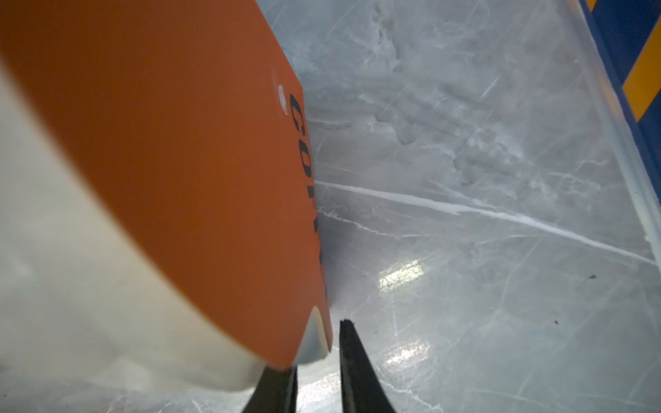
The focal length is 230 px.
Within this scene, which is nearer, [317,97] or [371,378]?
[371,378]

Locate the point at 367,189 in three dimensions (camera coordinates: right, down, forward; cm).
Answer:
(2.7, -0.6, 13.7)

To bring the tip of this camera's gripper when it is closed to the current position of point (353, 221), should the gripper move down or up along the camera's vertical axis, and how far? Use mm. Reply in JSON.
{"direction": "up", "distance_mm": 39}

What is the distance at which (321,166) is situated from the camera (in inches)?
5.43

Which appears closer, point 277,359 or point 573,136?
point 277,359

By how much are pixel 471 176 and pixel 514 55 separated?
0.221ft

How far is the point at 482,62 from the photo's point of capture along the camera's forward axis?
0.433ft

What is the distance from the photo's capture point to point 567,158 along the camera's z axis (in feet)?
0.43

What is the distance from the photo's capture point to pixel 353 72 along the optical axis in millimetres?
136

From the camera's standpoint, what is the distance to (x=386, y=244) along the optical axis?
137 millimetres

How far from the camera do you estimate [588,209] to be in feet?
0.43

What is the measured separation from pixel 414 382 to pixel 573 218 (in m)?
0.13

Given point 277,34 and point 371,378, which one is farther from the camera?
point 277,34

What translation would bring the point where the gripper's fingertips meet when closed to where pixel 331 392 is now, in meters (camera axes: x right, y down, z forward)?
(0.007, 0.059, 0.046)

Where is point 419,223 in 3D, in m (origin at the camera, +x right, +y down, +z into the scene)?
(0.056, 0.013, 0.135)

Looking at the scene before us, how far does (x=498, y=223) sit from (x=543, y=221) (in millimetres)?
25

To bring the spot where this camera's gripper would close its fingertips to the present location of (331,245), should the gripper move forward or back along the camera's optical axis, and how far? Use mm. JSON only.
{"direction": "forward", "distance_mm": 44}

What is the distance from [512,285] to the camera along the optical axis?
0.13 m

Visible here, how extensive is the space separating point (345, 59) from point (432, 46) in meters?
0.05

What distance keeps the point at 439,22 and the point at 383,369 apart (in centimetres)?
19.3

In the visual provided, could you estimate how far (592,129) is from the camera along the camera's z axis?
129mm

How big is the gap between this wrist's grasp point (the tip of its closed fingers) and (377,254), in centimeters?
5.8

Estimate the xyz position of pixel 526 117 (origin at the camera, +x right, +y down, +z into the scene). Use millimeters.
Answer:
(116, -43, 131)

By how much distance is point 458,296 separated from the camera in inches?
5.32

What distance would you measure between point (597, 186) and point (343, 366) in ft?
0.55
